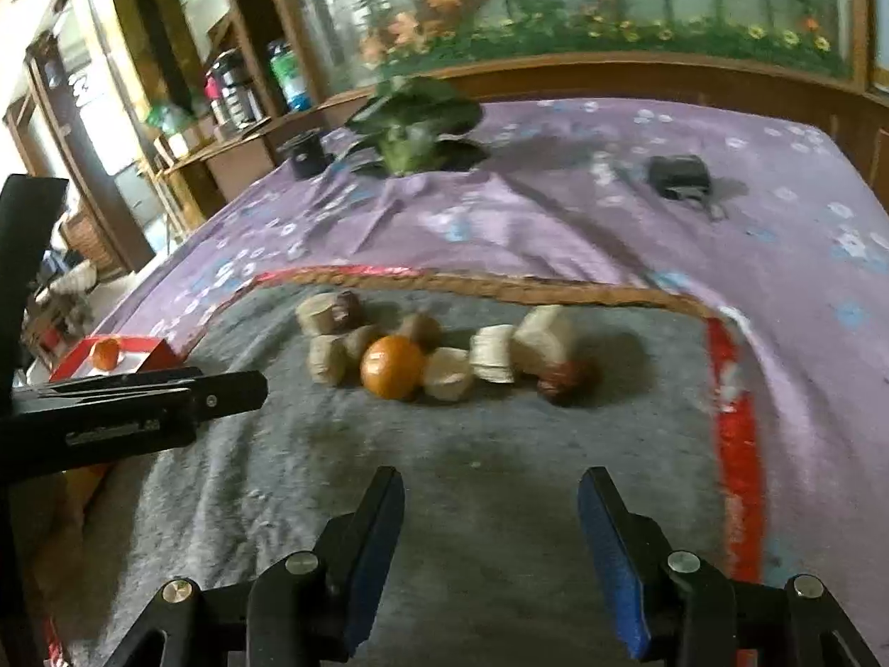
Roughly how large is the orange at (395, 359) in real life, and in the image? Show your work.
True size ~ 3.3 cm
Endpoints: (378, 395), (406, 338)
Size in the image = sqrt((406 - 378)**2 + (395 - 338)**2) = 64 px
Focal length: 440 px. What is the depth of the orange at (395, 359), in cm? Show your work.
Distance = focal length * true size / size in the image = 440 * 3.3 / 64 = 22.7 cm
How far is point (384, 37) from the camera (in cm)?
113.1
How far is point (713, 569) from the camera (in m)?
0.070
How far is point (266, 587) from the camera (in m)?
0.065
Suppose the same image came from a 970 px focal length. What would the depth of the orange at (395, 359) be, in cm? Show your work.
Distance = focal length * true size / size in the image = 970 * 3.3 / 64 = 50.0 cm
